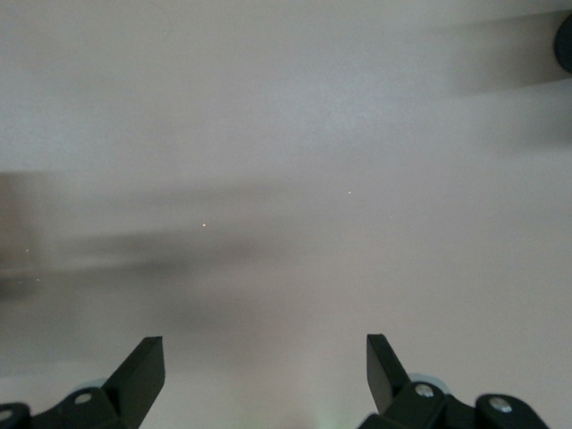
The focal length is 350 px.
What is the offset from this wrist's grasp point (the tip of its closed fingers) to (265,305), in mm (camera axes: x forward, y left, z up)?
(440, 28, -96)

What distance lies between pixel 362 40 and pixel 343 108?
0.333 feet

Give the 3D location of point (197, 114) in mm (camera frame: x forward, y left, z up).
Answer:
(540, 141, 158)

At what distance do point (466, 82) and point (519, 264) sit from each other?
0.32m

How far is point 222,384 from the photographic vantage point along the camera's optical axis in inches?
25.11

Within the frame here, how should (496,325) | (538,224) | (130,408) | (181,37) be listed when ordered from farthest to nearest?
(496,325)
(538,224)
(181,37)
(130,408)

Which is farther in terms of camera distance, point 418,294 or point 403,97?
point 418,294

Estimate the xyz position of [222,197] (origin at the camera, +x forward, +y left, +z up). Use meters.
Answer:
(0.566, 0.108, 0.031)

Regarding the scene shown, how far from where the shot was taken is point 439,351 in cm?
61.8

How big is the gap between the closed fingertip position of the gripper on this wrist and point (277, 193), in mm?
411

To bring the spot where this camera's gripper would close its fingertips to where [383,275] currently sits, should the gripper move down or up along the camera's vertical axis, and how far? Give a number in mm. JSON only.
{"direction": "down", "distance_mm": 42}

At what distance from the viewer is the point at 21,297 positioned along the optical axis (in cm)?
60.8

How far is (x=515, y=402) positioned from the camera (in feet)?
0.31

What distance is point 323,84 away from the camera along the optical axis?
52.8 centimetres

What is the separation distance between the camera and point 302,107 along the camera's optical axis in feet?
1.76

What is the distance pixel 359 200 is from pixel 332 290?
0.528ft

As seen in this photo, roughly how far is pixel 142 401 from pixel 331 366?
1.813 ft

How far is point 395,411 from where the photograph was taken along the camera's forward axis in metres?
0.10

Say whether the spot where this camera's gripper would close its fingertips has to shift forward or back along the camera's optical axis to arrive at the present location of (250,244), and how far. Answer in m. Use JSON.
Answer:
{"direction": "forward", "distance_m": 0.418}

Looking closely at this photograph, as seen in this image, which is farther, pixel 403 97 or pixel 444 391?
pixel 444 391

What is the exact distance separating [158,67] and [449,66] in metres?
0.44

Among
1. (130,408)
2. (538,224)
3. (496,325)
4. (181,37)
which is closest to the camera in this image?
(130,408)

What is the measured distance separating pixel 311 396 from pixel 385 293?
9.50 inches

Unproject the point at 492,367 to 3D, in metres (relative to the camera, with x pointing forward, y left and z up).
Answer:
(0.623, -0.373, -0.277)

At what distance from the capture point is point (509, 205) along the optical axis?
562mm

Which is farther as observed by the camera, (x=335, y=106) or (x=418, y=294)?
(x=418, y=294)

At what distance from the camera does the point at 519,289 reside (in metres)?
0.59
